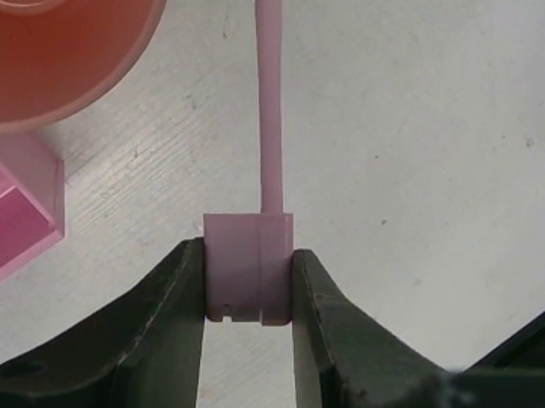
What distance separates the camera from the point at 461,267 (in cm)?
37.9

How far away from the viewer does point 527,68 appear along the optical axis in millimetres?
334

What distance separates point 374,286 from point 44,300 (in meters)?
0.189

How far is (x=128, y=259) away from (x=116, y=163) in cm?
5.3

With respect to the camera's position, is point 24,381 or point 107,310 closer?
point 24,381

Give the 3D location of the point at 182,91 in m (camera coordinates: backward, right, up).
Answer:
(-0.281, -0.043, 0.054)

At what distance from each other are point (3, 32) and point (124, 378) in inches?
7.44

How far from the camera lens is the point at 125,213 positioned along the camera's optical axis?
0.972 feet

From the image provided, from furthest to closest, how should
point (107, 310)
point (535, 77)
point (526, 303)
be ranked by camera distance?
point (526, 303)
point (535, 77)
point (107, 310)

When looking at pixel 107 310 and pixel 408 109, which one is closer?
pixel 107 310

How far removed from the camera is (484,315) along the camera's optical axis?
40.2 cm

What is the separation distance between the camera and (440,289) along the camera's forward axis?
1.250 feet

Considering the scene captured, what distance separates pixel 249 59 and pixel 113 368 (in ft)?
0.755

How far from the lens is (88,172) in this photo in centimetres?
28.3

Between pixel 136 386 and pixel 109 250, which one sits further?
pixel 109 250

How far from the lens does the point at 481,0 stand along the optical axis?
309mm

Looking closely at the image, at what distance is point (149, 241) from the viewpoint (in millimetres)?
307

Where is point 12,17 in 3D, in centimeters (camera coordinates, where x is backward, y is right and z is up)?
(-23.5, -10.5, 7.5)

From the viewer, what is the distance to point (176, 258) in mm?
129

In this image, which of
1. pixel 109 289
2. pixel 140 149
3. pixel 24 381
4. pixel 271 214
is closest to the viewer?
pixel 24 381

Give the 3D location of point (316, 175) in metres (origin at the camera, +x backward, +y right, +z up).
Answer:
(-0.321, 0.024, 0.016)

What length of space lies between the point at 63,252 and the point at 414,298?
0.214 meters

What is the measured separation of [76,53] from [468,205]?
0.865 feet
